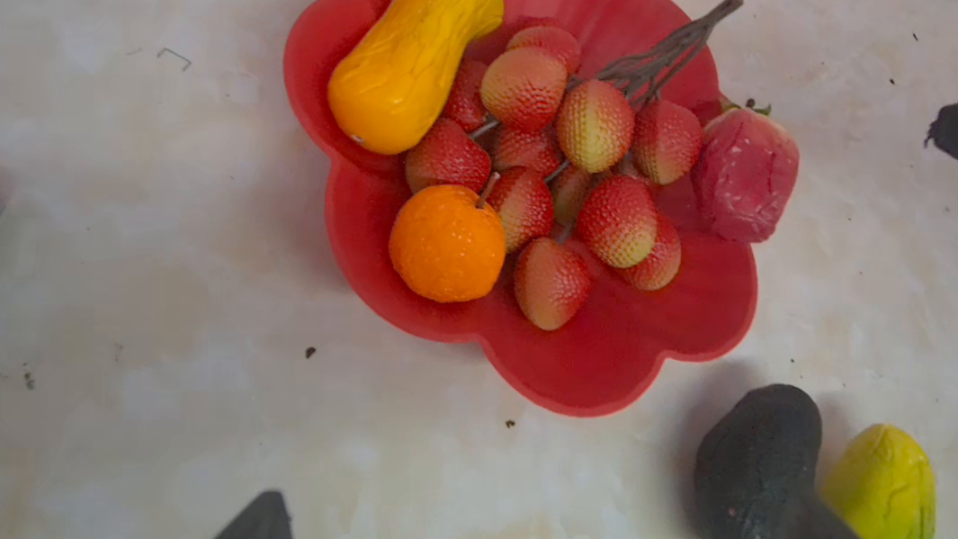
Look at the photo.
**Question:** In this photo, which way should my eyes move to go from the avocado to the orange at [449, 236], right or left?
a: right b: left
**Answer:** b: left

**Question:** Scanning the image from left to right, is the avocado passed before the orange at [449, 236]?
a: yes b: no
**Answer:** b: no

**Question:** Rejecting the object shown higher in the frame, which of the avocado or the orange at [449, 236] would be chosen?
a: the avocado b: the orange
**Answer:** a: the avocado

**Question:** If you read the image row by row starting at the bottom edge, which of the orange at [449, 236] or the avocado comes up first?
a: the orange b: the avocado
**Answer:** b: the avocado

